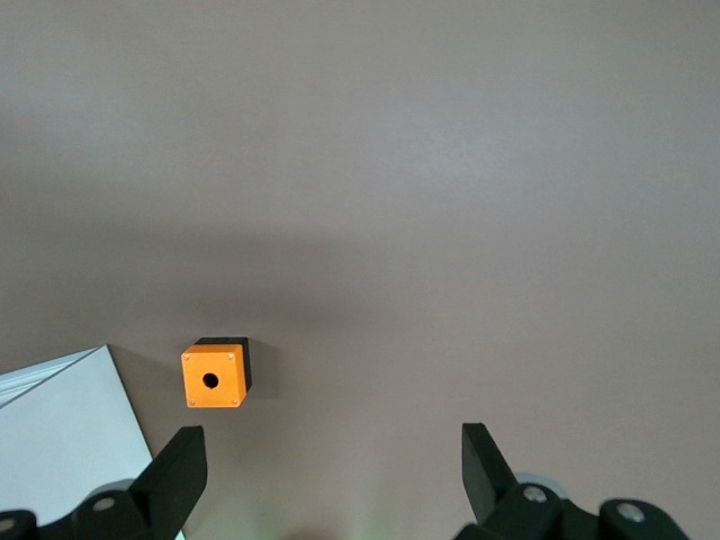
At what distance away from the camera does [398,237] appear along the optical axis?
1.939 feet

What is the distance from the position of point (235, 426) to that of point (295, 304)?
21.5 cm

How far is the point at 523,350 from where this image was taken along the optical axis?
61.5 cm

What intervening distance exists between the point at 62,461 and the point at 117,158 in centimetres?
38.5

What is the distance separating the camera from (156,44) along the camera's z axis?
0.555 metres

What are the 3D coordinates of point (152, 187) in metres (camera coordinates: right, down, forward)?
(-0.286, -0.115, 0.590)

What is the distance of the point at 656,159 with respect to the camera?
0.559 m

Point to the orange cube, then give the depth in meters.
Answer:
(213, 378), 0.583 meters

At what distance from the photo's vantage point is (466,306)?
0.606 meters

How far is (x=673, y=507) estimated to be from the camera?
0.653 meters

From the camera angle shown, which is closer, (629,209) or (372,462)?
(629,209)

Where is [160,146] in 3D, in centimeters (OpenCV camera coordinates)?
(-27.1, -16.7, 57.9)

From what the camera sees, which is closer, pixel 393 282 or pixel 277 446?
pixel 393 282

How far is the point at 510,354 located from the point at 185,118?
0.549 metres

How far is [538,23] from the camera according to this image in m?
0.533

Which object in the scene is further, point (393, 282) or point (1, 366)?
point (1, 366)

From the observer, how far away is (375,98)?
1.829 feet

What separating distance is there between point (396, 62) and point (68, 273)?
0.540 m
